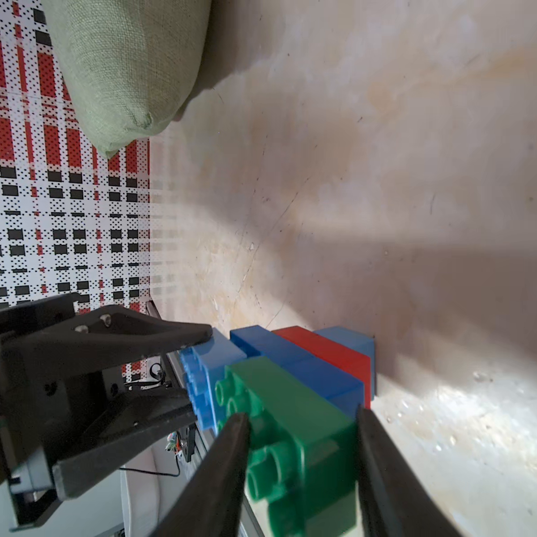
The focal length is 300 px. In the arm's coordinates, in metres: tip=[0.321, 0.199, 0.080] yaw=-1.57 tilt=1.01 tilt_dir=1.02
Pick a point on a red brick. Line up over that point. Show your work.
Red brick: at (330, 355)
Where the gripper would land: (299, 435)
Offset right in the picture ≈ -0.027 m, after correcting for the viewing angle (in raw pixels, the point is right of the landing spot)
Offset up in the picture ≈ 0.011 m
Picture right, in the arm's axes = (cos(yaw), sin(yaw)) = (cos(-1.57), sin(-1.57)) = (0.001, -1.000)
Picture up, in the arm's axes = (-sin(yaw), cos(yaw)) = (1.000, 0.001)
Move = offset right × picture right + offset up × picture up = -0.027 × (0.001, -1.000) + 0.011 × (1.000, 0.001) = (0.011, 0.027) m
New position = tip + move = (0.321, 0.199) + (0.011, 0.027) = (0.332, 0.226) m
Distance to move = √(0.011² + 0.027²) = 0.029 m
Lined up to begin with (within 0.02 m)? 0.029 ≥ 0.02, so no
